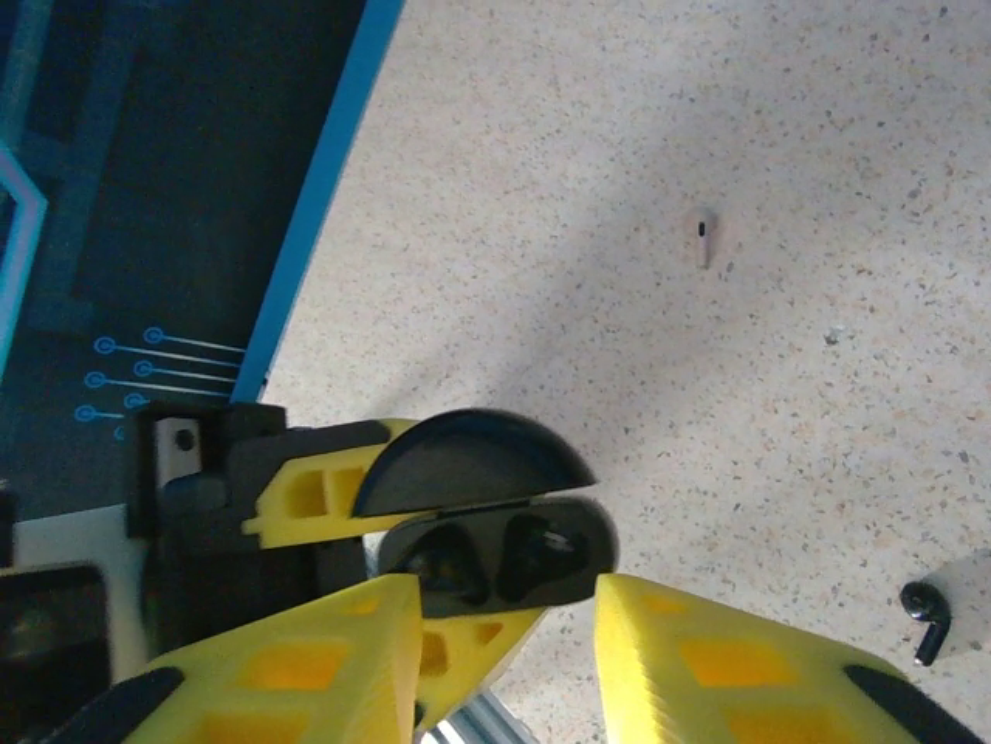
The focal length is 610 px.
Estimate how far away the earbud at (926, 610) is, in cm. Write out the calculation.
Physical span ~ 2.9 cm
Edges: (919, 581), (938, 655)
Span in pixels = sqrt((938 - 919)**2 + (655 - 581)**2) = 76 px
Depth = focal length * physical span / span in pixels = 610 * 2.9 / 76 = 23.3 cm
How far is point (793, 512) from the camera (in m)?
0.29
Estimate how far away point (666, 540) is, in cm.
32.6
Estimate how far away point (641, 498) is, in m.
0.34
